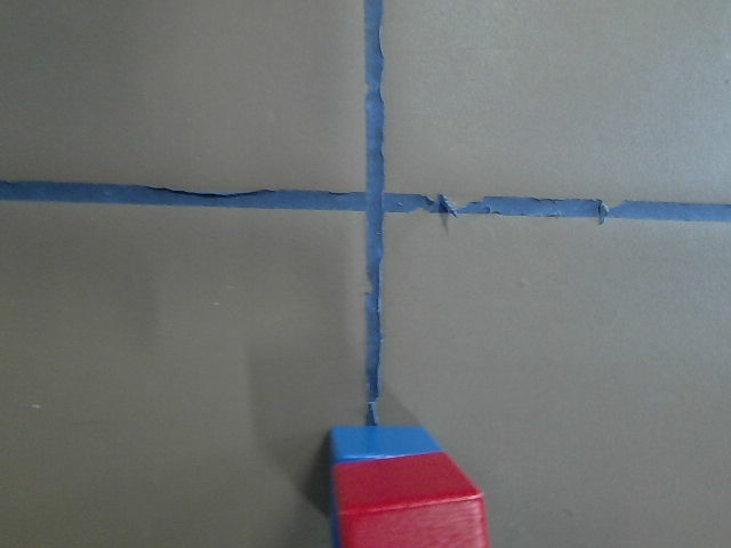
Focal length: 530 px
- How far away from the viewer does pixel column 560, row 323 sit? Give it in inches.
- 11.4in.
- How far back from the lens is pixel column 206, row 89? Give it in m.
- 0.273m.
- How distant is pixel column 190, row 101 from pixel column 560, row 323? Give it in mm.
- 228mm.
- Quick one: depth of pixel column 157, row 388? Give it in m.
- 0.267m.
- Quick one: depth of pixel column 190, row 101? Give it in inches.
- 10.7in.
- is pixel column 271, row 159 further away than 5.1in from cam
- Yes.
